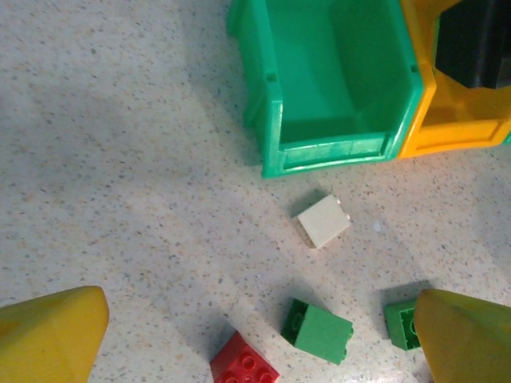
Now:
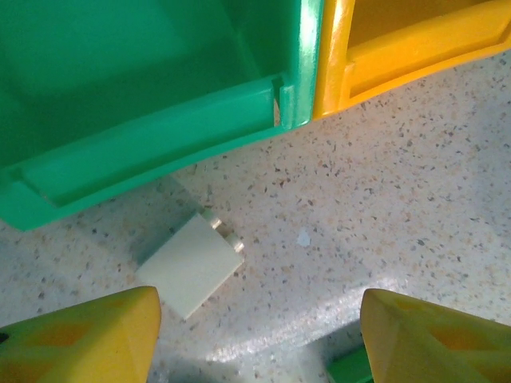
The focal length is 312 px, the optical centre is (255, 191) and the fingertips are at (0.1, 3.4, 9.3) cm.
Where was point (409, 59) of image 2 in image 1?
[443, 139]
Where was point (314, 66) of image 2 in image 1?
[405, 130]
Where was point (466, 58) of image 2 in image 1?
[471, 145]
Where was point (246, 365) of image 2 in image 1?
[337, 294]
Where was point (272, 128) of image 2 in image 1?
[378, 156]
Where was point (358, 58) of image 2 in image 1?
[423, 131]
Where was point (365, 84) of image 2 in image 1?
[423, 145]
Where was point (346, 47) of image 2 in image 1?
[420, 125]
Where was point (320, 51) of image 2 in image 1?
[410, 124]
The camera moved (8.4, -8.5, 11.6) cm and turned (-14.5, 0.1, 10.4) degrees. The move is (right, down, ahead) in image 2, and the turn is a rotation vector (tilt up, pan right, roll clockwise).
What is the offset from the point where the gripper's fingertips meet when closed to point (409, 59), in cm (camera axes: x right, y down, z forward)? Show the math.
In image 1: (443, 139)
Lens distortion: small
With the camera's turn undone = (443, 139) rotated by (14.5, -0.1, -10.4) degrees = (439, 15)
Shift in y = 15 − 59 = -44 px
Pixels from centre = 15 − 191 = -176 px
Depth = (focal length × move down − pixels from centre × move ahead) / shift = (312 × (-8.5) − (-176) × 11.6) / (-44) = (-2652 − (-2041.6)) / (-44) = -610.4 / (-44) = 13.9 cm
Right of the camera = (x − centre x) × depth / focal length = (409 − 255) × 13.9 / 312 = 6.9 cm
Down from the camera = (y − centre y) × depth / focal length = (59 − 191) × 13.9 / 312 = -5.9 cm
From the fingertips = (right, down, depth) − fingertips = (6.9, -5.9, 13.9) − (0.1, 3.4, 9.3) = (6.8, -9.3, 4.6) cm
Between the fingers? no
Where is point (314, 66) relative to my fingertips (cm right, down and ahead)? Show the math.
In image 1: (405, 130)
Lens distortion: small
With the camera's turn undone = (405, 130) rotated by (14.5, -0.1, -10.4) degrees = (397, 12)
Shift in x = 397 − 314 = 83 px
Pixels from centre = 397 − 255 = 142 px
Depth = (focal length × move right − pixels from centre × move ahead) / shift = (312 × 8.4 − 142 × 11.6) / 83 = (2620.8 − 1647.2) / 83 = 973.6 / 83 = 11.7 cm
Right of the camera = (x − centre x) × depth / focal length = (314 − 255) × 11.7 / 312 = 2.2 cm
Down from the camera = (y − centre y) × depth / focal length = (66 − 191) × 11.7 / 312 = -4.7 cm
From the fingertips = (right, down, depth) − fingertips = (2.2, -4.7, 11.7) − (0.1, 3.4, 9.3) = (2.1, -8.1, 2.4) cm
Between the fingers? no
